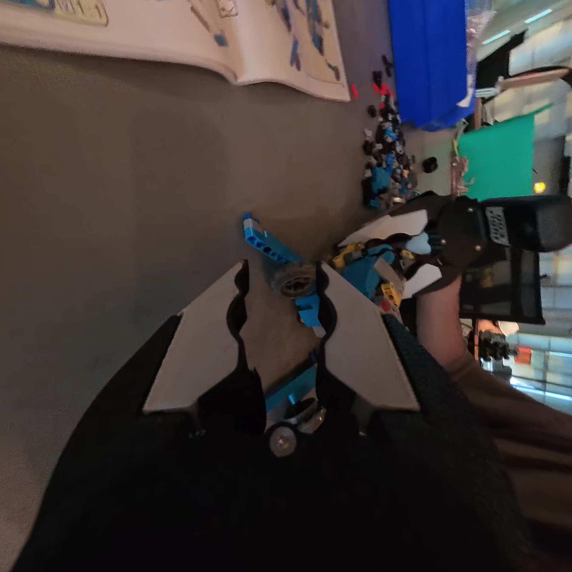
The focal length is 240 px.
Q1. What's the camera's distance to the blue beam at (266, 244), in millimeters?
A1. 165 millimeters

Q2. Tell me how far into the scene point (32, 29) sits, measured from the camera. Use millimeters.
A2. 88 millimeters

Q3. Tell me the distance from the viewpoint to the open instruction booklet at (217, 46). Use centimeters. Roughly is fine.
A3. 13 centimeters

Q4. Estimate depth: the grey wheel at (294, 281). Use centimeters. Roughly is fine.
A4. 18 centimeters

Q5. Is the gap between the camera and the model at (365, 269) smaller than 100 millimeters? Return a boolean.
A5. false

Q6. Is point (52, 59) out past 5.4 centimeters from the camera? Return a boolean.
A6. true

